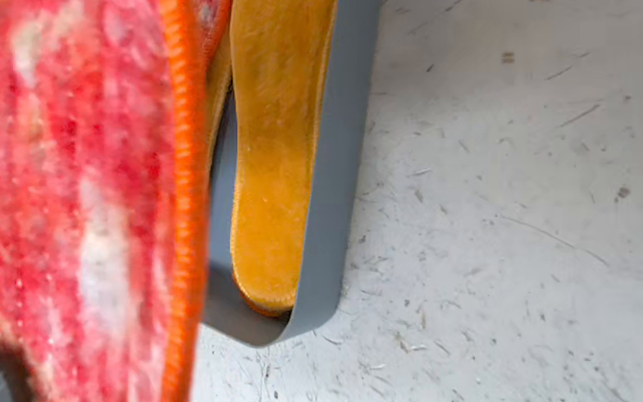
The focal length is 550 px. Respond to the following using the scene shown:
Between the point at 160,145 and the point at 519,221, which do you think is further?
the point at 519,221

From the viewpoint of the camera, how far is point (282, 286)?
11.30 inches

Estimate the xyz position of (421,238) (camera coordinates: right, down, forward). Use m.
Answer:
(0.042, 0.015, 0.264)

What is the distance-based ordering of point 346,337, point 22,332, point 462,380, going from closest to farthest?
1. point 22,332
2. point 462,380
3. point 346,337

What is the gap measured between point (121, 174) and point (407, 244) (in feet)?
0.608

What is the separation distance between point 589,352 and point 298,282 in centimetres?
10.9

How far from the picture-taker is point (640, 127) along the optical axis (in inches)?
8.64

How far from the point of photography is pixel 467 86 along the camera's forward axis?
25.7 centimetres

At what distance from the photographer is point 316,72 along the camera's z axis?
0.284 metres

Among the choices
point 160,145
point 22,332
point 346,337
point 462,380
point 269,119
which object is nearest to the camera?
point 160,145

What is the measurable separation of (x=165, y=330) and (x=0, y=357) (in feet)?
0.171

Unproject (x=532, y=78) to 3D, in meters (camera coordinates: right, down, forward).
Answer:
(0.080, -0.046, 0.242)

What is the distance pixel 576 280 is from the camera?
22.7 centimetres

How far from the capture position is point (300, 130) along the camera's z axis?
0.953 feet

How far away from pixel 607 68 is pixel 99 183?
0.195 metres

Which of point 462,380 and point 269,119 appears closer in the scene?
point 462,380

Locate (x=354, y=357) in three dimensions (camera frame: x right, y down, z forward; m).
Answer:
(0.013, 0.070, 0.279)

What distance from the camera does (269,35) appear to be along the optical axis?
0.308 metres

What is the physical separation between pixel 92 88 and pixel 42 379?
6.3cm

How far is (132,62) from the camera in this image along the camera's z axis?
0.308 feet

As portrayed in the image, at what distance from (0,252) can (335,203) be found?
6.99 inches

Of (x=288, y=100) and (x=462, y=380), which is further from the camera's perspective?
(x=288, y=100)

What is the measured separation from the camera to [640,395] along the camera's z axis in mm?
213
